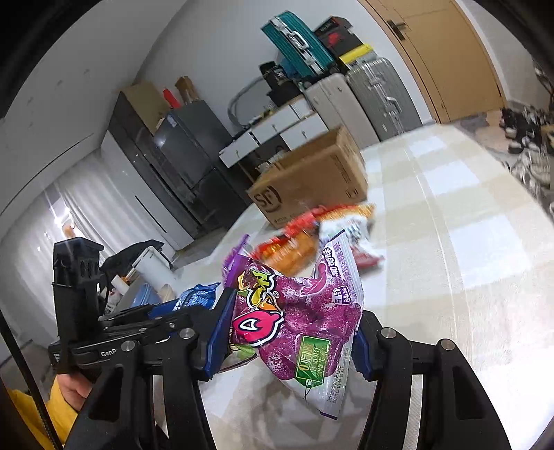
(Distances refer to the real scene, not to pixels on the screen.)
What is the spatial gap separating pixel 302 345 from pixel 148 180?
3.49 metres

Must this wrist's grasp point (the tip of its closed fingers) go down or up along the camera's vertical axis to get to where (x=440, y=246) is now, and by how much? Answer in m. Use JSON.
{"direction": "up", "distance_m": 0.030}

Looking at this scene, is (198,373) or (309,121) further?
(309,121)

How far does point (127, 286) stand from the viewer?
1.14m

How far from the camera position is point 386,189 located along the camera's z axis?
33.5 cm

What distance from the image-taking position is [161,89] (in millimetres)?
2050

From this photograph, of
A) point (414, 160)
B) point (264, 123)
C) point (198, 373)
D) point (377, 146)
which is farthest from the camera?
point (264, 123)

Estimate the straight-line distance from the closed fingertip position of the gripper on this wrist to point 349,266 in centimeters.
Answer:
4.4

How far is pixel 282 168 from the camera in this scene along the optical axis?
0.54 meters

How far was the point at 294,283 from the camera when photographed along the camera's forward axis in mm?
112

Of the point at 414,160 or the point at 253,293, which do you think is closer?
the point at 253,293

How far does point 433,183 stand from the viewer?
26.8 cm

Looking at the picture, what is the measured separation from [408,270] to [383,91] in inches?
60.87

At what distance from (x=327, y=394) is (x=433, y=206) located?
26.5 centimetres

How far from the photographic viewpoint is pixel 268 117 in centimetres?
158.8

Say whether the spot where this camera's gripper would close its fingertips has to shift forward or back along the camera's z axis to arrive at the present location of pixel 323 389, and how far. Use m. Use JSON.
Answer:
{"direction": "back", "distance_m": 0.050}

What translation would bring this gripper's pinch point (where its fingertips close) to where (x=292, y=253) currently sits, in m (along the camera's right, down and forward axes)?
(0.006, -0.018, 0.173)

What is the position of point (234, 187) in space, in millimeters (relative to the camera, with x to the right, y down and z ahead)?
(-575, -579, 2246)

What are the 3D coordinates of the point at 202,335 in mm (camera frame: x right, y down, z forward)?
(-35, 39, 77)

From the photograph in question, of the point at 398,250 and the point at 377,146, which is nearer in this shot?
the point at 398,250

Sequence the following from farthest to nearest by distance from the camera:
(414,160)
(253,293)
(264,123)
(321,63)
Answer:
(264,123) > (321,63) > (414,160) > (253,293)

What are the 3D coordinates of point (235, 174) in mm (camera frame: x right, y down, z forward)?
(-574, -724, 2247)

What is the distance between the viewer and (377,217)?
0.965 ft

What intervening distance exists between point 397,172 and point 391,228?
163 millimetres

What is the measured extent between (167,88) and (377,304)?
332.5 centimetres

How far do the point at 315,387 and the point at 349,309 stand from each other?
4.1cm

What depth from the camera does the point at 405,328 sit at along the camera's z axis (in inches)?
6.06
